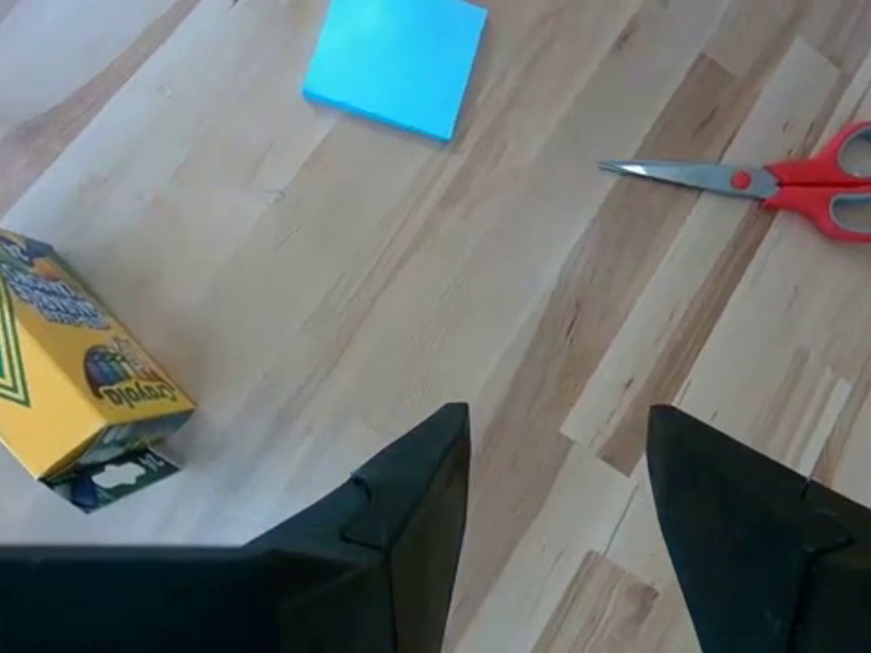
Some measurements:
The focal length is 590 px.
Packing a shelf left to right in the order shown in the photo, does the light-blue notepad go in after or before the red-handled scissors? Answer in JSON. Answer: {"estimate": "before"}
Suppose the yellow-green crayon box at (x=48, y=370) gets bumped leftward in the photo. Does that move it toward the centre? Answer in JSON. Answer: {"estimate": "no"}
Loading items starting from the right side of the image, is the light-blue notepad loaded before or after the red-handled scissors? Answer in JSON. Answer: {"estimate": "after"}
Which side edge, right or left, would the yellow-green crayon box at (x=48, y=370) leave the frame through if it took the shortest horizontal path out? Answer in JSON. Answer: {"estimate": "left"}
